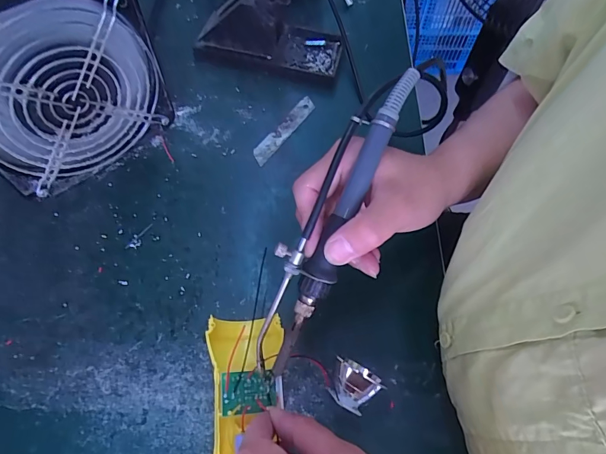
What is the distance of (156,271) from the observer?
0.310m

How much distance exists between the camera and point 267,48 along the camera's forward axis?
41.2cm

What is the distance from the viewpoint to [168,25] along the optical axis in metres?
0.455

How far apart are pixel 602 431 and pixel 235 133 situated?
1.124 ft

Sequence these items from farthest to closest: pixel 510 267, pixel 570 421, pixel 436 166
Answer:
pixel 436 166
pixel 510 267
pixel 570 421

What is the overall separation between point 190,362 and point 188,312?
37mm

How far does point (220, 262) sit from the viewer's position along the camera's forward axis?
0.316 m

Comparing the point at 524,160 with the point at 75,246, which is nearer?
the point at 524,160

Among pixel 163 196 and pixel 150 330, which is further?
pixel 163 196

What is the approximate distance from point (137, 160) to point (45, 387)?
0.655 ft

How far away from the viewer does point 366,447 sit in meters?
0.257

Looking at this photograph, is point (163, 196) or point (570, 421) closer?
point (570, 421)

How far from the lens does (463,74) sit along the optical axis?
27.15 inches

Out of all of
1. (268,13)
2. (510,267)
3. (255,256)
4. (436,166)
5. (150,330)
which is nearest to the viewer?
(510,267)

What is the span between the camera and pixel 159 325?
0.290m

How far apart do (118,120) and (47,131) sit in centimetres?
5.4

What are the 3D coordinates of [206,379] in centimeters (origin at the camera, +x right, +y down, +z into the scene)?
(-6.9, 10.8, 27.3)

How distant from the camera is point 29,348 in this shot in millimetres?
275

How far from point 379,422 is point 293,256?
134mm

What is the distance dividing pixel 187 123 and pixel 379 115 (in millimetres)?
232

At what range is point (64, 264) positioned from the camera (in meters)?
0.307

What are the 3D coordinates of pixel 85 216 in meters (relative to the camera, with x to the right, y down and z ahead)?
(-0.186, -0.009, 0.330)

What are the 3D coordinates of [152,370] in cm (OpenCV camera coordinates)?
(-10.7, 10.2, 27.4)
